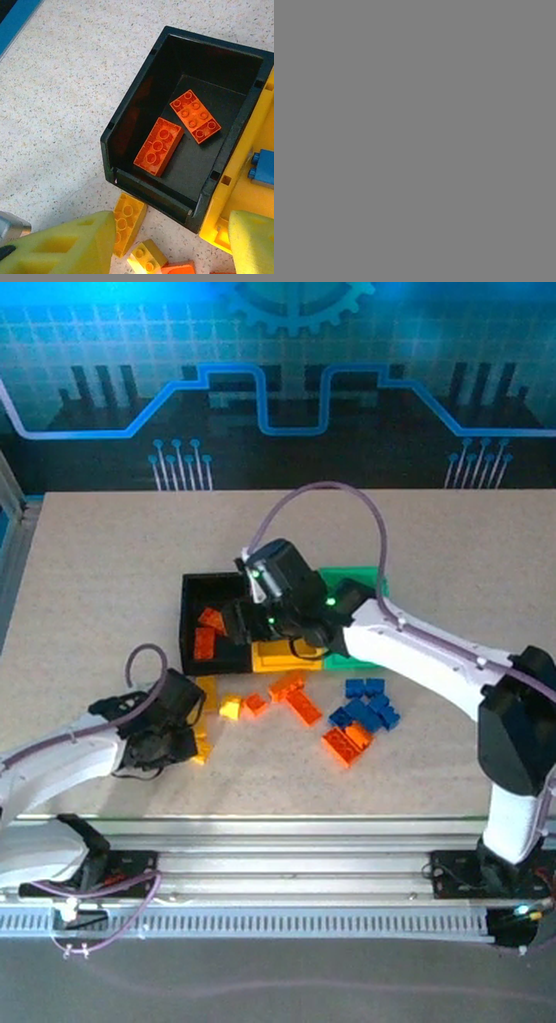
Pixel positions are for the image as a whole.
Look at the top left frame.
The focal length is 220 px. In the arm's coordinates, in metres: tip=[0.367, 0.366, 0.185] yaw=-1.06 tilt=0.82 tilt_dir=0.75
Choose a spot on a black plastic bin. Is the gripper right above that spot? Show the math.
Black plastic bin: at (122, 145)
Going straight down, the gripper lands at: (202, 219)
Error right in the picture ≈ -0.084 m
Error up in the picture ≈ 0.076 m
Picture right, in the arm's axes = (cos(yaw), sin(yaw)) = (cos(-1.06), sin(-1.06)) = (0.489, -0.872)
Picture up, in the arm's axes = (-sin(yaw), cos(yaw)) = (0.872, 0.489)
Move = error right * picture right + error up * picture up = -0.084 * (0.489, -0.872) + 0.076 * (0.872, 0.489) = (0.025, 0.110) m
New position = tip + move = (0.367, 0.366) + (0.025, 0.110) = (0.392, 0.476) m
Length of the move = sqrt(0.025^2 + 0.110^2) = 0.113 m
Lined up (within 0.02 m)? 0.113 >= 0.02, so no
